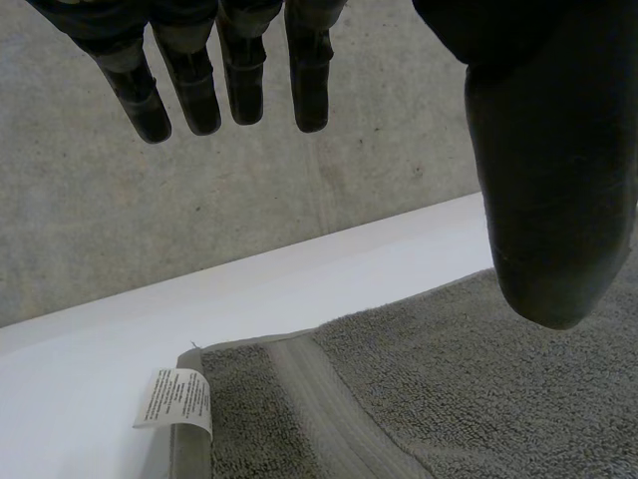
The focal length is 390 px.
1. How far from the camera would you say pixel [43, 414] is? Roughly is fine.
Around 29 cm.
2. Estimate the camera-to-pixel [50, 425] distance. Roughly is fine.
Around 28 cm.
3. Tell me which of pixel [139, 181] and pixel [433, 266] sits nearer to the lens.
Pixel [433, 266].
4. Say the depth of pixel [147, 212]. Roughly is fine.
Around 61 cm.
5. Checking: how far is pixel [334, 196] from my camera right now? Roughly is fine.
Around 72 cm.
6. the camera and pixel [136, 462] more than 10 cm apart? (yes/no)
Yes.
